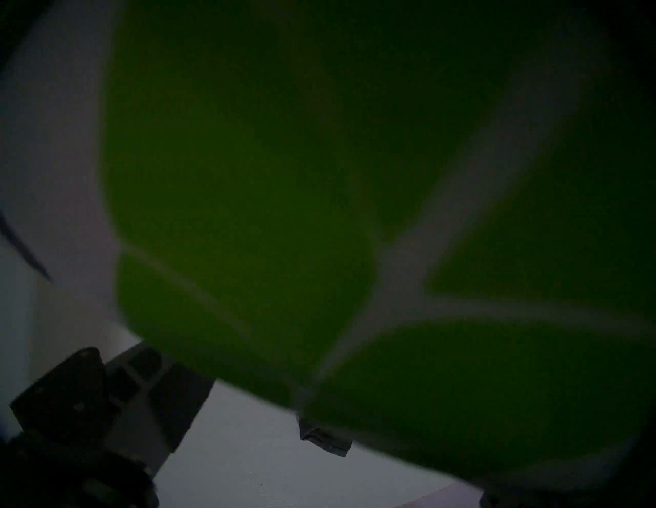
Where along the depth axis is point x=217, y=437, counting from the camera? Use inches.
From where the picture was taken, point x=217, y=437 is about 8.7 in away.
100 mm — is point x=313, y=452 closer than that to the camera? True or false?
False
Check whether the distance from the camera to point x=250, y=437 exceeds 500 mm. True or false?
False
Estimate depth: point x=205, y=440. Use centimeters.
From the lens, point x=205, y=440 is about 21.6 cm away.
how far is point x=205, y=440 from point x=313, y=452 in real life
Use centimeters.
A straight line from point x=313, y=452 to point x=205, y=440 would be 11.1 cm long.
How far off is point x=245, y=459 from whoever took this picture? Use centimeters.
The estimated depth of point x=245, y=459 from the camera is 21.7 cm.
